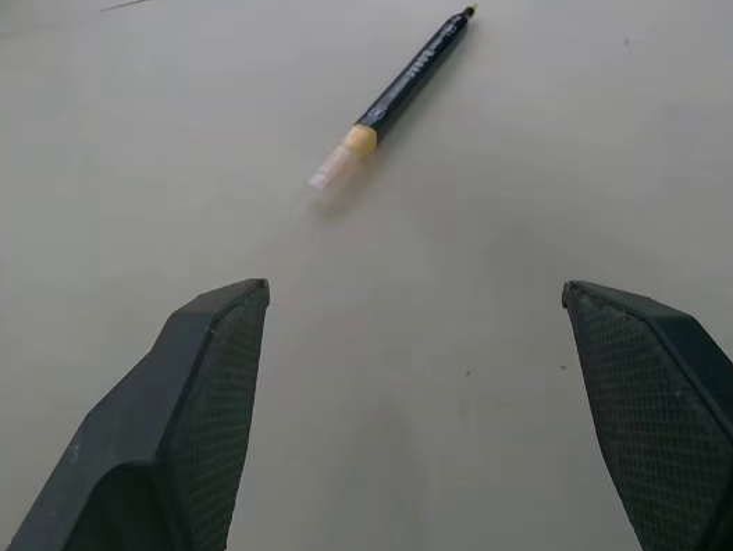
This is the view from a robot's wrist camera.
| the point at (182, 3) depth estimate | 27 centimetres. |
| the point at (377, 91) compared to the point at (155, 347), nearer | The point at (155, 347). |
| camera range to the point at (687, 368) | 7 centimetres. |
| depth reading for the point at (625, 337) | 8 centimetres. |
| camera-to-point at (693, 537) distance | 6 centimetres. |
